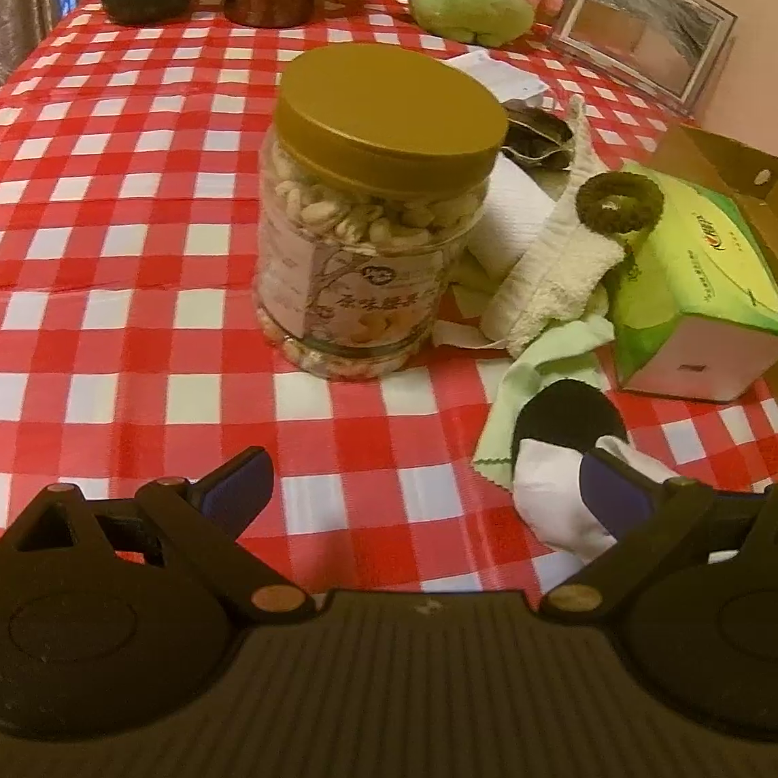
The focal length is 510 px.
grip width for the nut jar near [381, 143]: 8.8 cm
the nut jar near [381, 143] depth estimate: 15.9 cm
